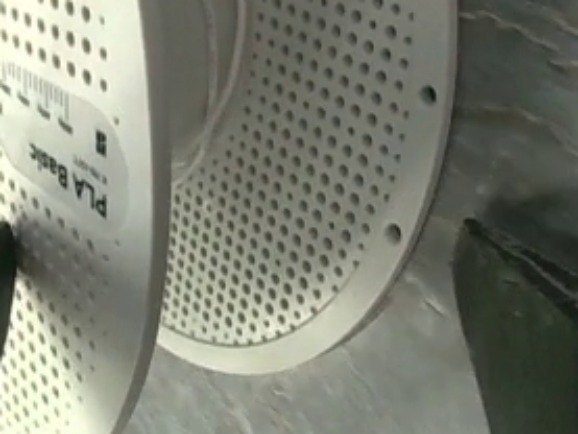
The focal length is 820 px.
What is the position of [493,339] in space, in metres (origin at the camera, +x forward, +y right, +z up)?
(0.135, 0.033, -0.019)

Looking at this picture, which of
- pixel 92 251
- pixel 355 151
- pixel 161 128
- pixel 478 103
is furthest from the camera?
pixel 355 151

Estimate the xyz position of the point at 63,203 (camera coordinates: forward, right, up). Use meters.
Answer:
(0.129, -0.036, 0.002)

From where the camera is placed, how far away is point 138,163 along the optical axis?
10.9 cm

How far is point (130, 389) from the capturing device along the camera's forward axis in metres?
0.13

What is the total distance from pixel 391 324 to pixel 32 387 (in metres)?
0.07

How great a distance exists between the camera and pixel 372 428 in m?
0.19

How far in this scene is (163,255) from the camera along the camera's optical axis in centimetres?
11.4

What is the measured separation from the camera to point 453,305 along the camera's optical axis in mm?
163

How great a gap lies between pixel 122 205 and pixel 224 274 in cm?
9.6

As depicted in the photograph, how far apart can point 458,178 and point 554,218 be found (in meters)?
0.02

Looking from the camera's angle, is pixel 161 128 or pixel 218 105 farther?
pixel 218 105

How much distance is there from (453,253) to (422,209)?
0.034ft

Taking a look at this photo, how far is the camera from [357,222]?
0.17m

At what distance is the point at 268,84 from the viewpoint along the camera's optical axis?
7.15 inches

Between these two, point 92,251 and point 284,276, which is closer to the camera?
point 92,251

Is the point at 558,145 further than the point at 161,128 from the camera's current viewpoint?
Yes

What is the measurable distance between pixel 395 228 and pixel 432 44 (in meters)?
0.04

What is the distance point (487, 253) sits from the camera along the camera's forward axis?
0.14m

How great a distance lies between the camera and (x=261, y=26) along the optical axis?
7.00 inches

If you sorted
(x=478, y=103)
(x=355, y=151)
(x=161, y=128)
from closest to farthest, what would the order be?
(x=161, y=128) < (x=478, y=103) < (x=355, y=151)

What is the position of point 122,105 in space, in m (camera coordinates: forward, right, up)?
(0.108, -0.022, 0.015)

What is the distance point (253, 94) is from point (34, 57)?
6.9 cm
